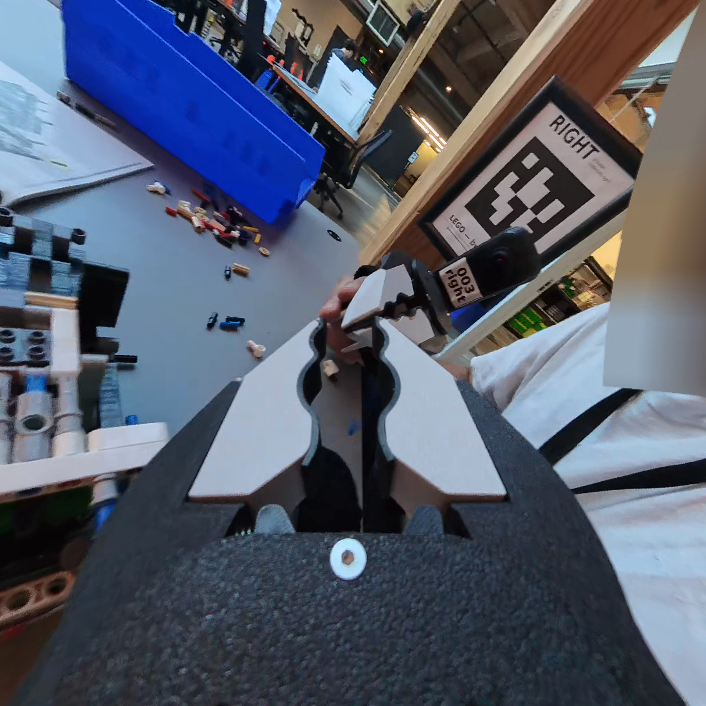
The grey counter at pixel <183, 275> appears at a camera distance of 26.1 centimeters.
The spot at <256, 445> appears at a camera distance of 7.4 centimeters.
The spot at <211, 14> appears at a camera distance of 412.0 centimeters.
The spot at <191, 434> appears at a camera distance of 7.7 centimeters.
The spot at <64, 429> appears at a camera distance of 9.5 centimeters.
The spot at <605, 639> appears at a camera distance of 4.4 centimeters.
